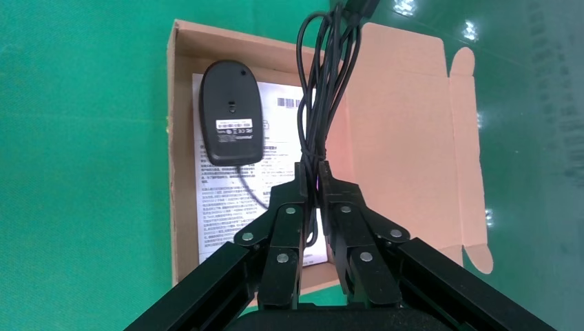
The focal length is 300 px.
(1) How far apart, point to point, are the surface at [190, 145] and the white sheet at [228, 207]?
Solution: about 0.070 m
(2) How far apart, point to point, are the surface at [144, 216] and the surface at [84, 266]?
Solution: about 0.056 m
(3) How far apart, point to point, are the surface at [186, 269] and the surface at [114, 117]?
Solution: about 0.148 m
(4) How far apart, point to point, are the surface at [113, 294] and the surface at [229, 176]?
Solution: about 0.138 m
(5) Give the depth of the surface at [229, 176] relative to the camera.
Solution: about 0.299 m
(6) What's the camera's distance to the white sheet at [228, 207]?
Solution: about 0.295 m
